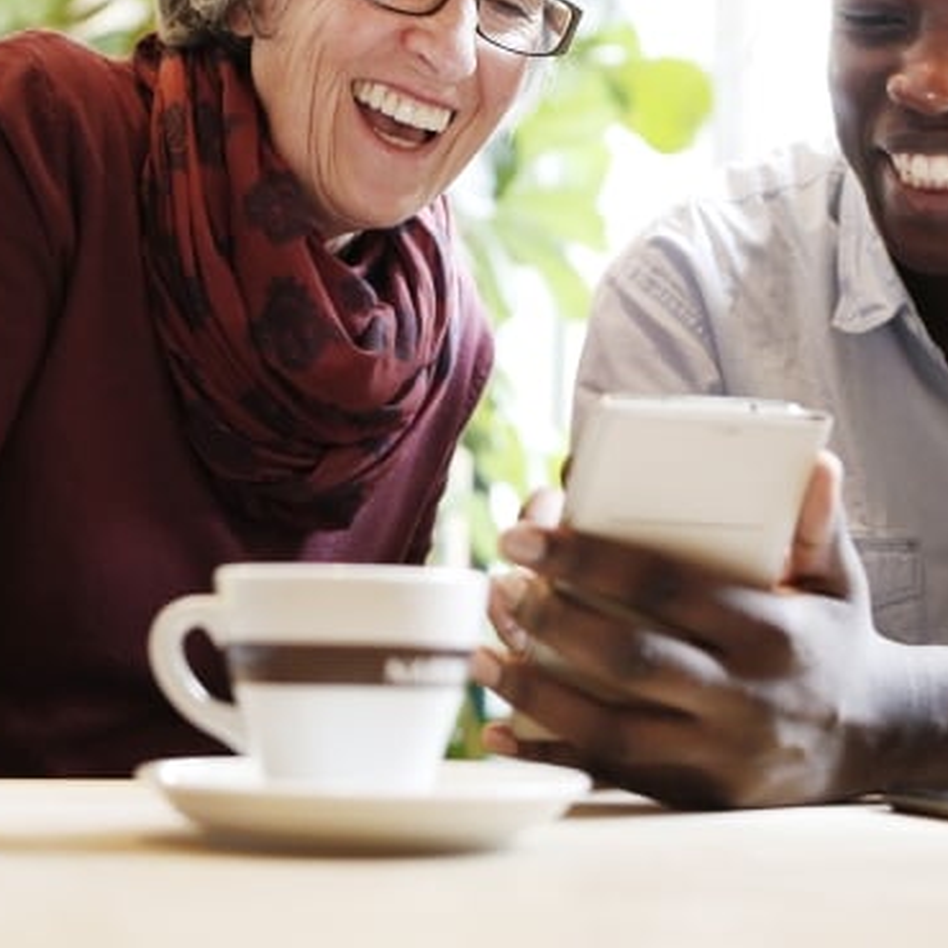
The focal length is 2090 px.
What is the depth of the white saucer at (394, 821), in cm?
62.2
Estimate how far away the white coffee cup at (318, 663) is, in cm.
68.2
